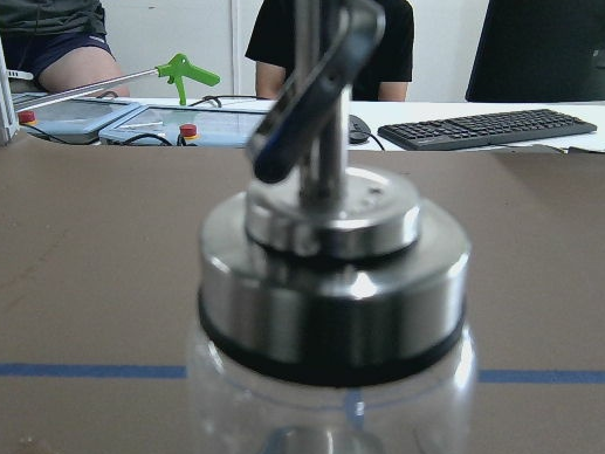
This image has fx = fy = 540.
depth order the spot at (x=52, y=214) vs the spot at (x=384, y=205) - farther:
spot at (x=52, y=214)
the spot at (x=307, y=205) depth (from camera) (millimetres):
93
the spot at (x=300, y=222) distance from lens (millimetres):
88
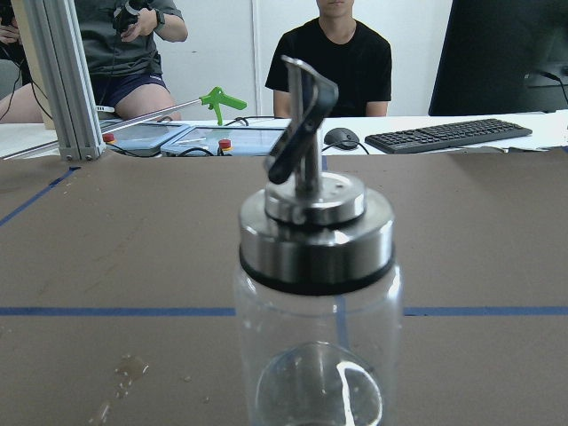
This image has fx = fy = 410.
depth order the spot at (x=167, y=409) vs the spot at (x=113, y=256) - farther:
spot at (x=113, y=256)
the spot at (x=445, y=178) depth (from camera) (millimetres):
594
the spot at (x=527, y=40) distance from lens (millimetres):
727
